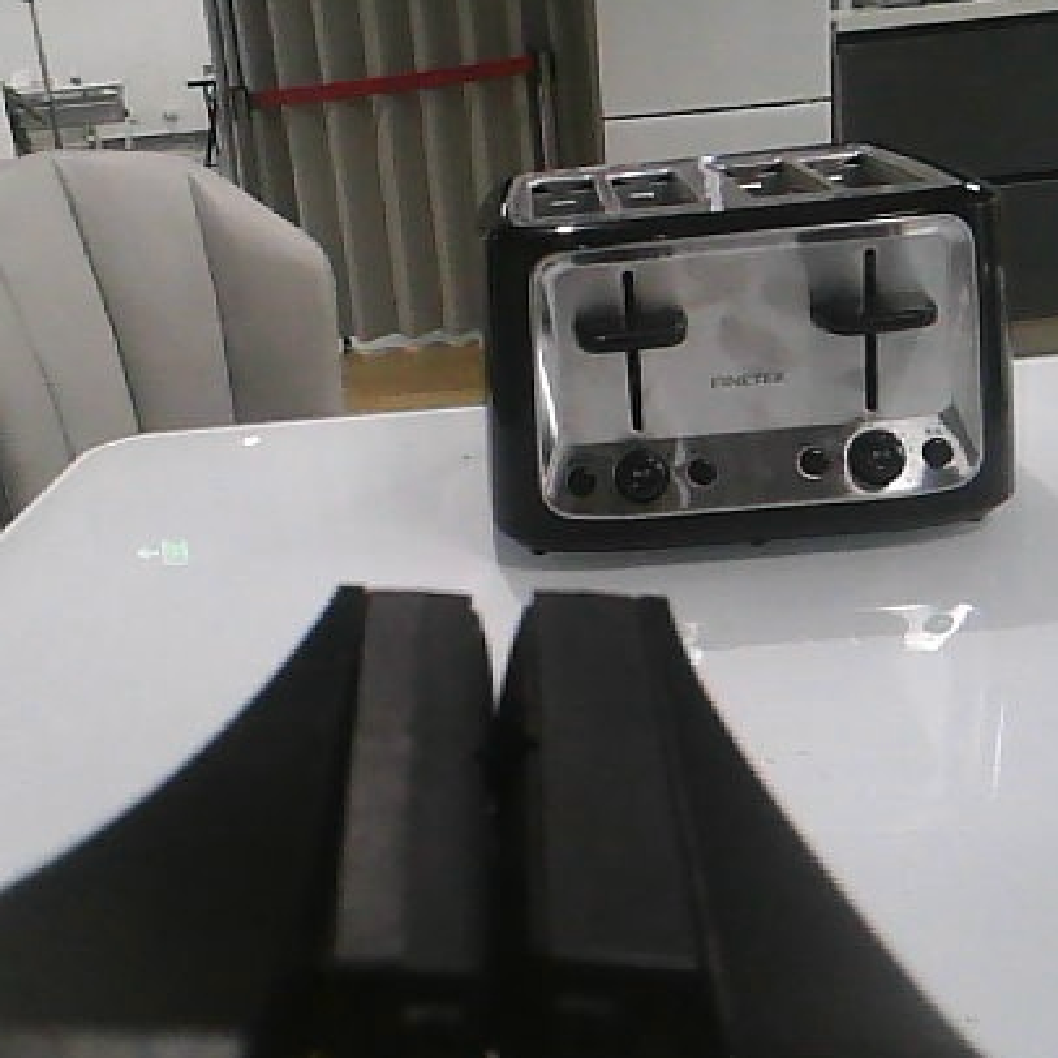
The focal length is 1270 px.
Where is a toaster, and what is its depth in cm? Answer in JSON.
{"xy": [749, 347], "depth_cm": 61.8}
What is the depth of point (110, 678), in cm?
58.3
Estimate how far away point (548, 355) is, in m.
0.619
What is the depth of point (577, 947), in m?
0.071
